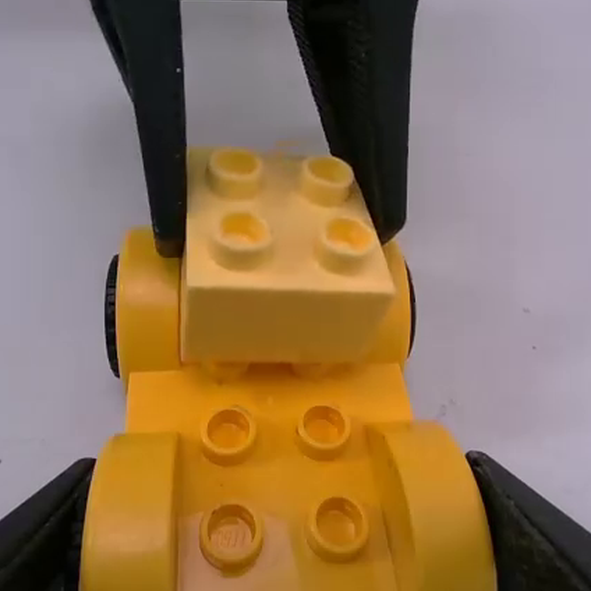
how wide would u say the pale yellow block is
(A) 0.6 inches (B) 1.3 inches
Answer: B
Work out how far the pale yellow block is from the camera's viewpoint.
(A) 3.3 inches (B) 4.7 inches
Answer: A
